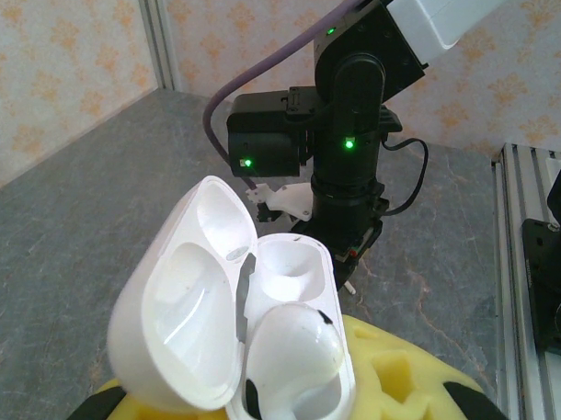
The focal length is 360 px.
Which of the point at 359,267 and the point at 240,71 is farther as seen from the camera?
the point at 240,71

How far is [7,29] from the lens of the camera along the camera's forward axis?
0.522m

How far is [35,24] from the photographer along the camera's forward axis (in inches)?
21.79

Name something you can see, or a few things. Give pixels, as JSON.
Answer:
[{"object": "white charging case", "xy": [257, 310]}]

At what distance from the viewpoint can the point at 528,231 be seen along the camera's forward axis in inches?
18.85

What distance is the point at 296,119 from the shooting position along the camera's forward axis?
0.270 metres

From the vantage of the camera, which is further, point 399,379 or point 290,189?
point 290,189

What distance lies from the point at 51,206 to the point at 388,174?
0.515 metres

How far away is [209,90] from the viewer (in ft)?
2.731

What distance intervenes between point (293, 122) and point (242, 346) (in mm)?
229

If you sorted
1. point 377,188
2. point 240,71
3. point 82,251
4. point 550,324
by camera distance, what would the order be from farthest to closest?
point 240,71, point 82,251, point 550,324, point 377,188

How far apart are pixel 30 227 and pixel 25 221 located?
1.9 cm

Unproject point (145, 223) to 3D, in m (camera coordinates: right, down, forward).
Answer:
(-0.185, 0.019, 0.495)

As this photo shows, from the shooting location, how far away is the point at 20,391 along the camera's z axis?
33.2 centimetres

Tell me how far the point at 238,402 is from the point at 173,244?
0.027 meters

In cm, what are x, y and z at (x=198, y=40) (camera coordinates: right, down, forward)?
(-17.6, -36.1, 76.5)

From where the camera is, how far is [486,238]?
480mm

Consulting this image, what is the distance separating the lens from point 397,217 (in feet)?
1.664
